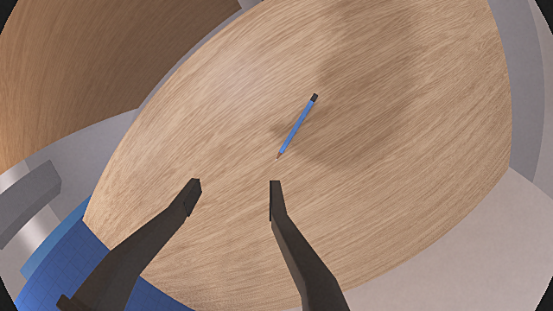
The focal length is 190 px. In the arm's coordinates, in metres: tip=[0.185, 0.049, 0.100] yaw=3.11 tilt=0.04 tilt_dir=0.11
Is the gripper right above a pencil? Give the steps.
Pencil: pixel (297, 124)
Going straight down, the gripper lands at: (260, 122)
Offset right in the picture ≈ 0.050 m
Offset up in the picture ≈ 0.000 m
Picture right, in the arm's axes = (cos(yaw), sin(yaw)) = (cos(3.11), sin(3.11)) = (-1.000, 0.032)
Picture up, in the arm's axes = (-sin(yaw), cos(yaw)) = (-0.032, -1.000)
Move = offset right × picture right + offset up × picture up = 0.050 × (-1.000, 0.032) + 0.000 × (-0.032, -1.000) = (-0.050, 0.002) m
Goal = tip + move = (0.185, 0.049) + (-0.050, 0.002) = (0.135, 0.051) m
Distance to move = √((-0.050)² + 0.002²) = 0.050 m
Lined up (within 0.02 m)? 0.050 ≥ 0.02, so no
